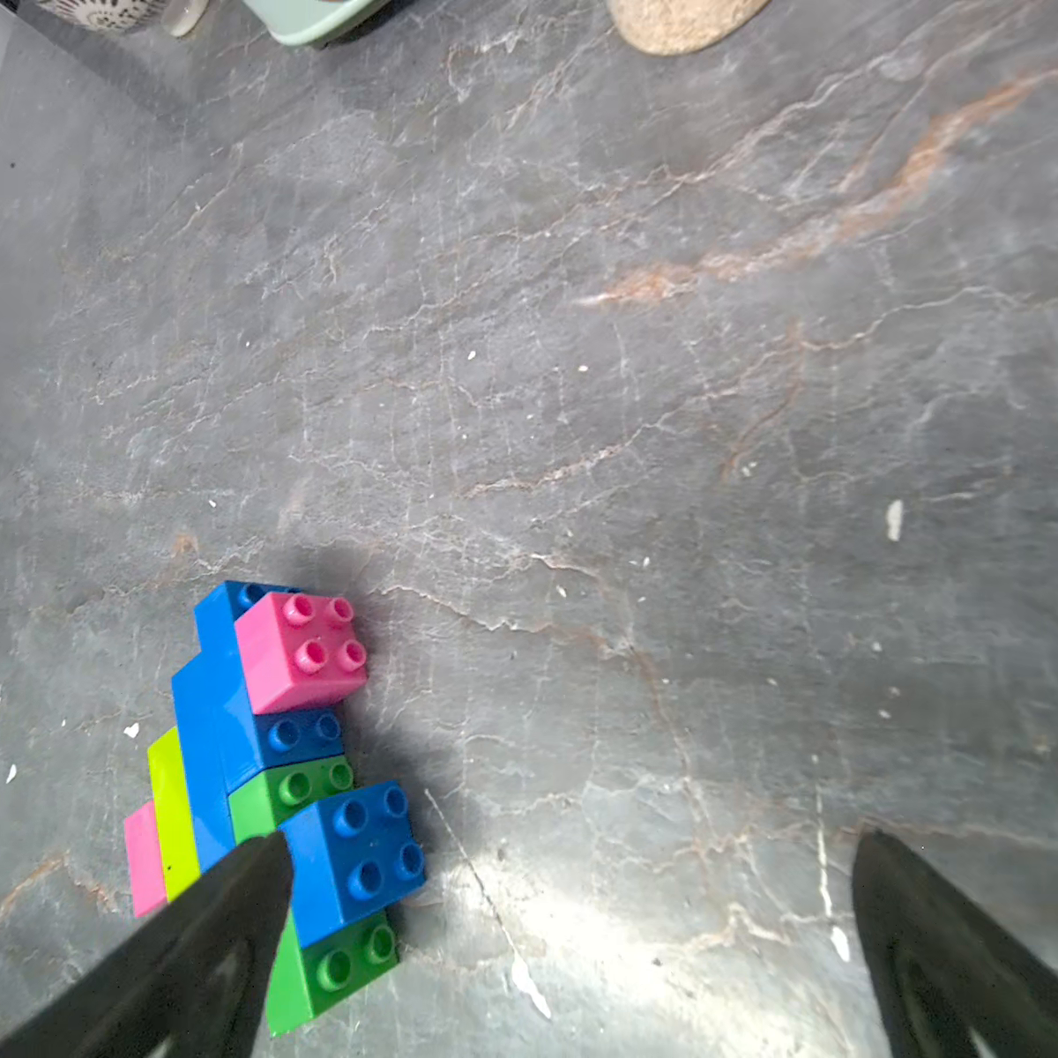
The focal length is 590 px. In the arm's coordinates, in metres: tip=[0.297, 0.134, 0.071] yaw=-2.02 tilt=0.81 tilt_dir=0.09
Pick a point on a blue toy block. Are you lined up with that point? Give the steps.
Blue toy block: at (357, 857)
Spot straight below the gripper: (700, 793)
Gap right in the image ≈ -0.094 m
Gap up in the image ≈ -0.021 m
Image right, in the arm's axes = (cos(yaw), sin(yaw)) = (cos(-2.02), sin(-2.02)) = (-0.434, -0.901)
Image up, in the arm's axes = (-sin(yaw), cos(yaw)) = (0.901, -0.434)
Move = gap right * image right + gap up * image up = -0.094 * (-0.434, -0.901) + (-0.021) * (0.901, -0.434) = (0.022, 0.094) m
Target = tip + move = (0.297, 0.134) + (0.022, 0.094) = (0.319, 0.228) m
Distance to move = sqrt(0.022^2 + 0.094^2) = 0.097 m
Lined up (within 0.02 m)? 0.097 >= 0.02, so no
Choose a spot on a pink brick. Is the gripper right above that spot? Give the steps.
Pink brick: at (299, 648)
Spot straight below the gripper: (700, 793)
Gap right in the image ≈ -0.120 m
Gap up in the image ≈ 0.034 m
Image right, in the arm's axes = (cos(yaw), sin(yaw)) = (cos(-2.02), sin(-2.02)) = (-0.434, -0.901)
Image up, in the arm's axes = (-sin(yaw), cos(yaw)) = (0.901, -0.434)
Move = gap right * image right + gap up * image up = -0.120 * (-0.434, -0.901) + 0.034 * (0.901, -0.434) = (0.083, 0.093) m
Target = tip + move = (0.297, 0.134) + (0.083, 0.093) = (0.380, 0.227) m
Distance to move = sqrt(0.083^2 + 0.093^2) = 0.125 m
Lined up (within 0.02 m)? 0.125 >= 0.02, so no
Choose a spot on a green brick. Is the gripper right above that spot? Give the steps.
Green brick: at (281, 791)
Spot straight below the gripper: (700, 793)
Gap right in the image ≈ -0.123 m
Gap up in the image ≈ -0.006 m
Image right, in the arm's axes = (cos(yaw), sin(yaw)) = (cos(-2.02), sin(-2.02)) = (-0.434, -0.901)
Image up, in the arm's axes = (-sin(yaw), cos(yaw)) = (0.901, -0.434)
Move = gap right * image right + gap up * image up = -0.123 * (-0.434, -0.901) + (-0.006) * (0.901, -0.434) = (0.048, 0.113) m
Target = tip + move = (0.297, 0.134) + (0.048, 0.113) = (0.345, 0.247) m
Distance to move = sqrt(0.048^2 + 0.113^2) = 0.123 m
Lined up (within 0.02 m)? 0.123 >= 0.02, so no
